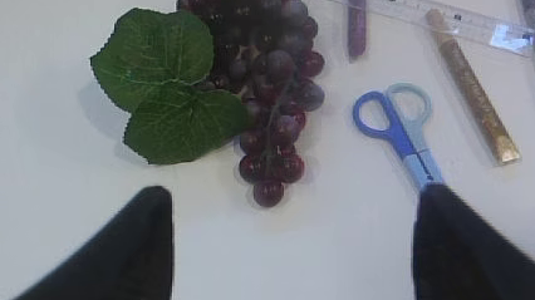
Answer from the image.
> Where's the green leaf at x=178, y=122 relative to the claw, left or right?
left
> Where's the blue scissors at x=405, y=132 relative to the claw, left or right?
right
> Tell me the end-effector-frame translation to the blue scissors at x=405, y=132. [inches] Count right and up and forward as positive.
[3.0, -4.4, 10.1]
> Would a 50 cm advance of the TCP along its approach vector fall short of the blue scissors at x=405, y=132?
nope
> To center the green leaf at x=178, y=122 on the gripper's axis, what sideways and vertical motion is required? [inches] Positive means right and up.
[-2.6, -3.6]
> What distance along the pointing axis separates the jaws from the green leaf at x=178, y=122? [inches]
9.1
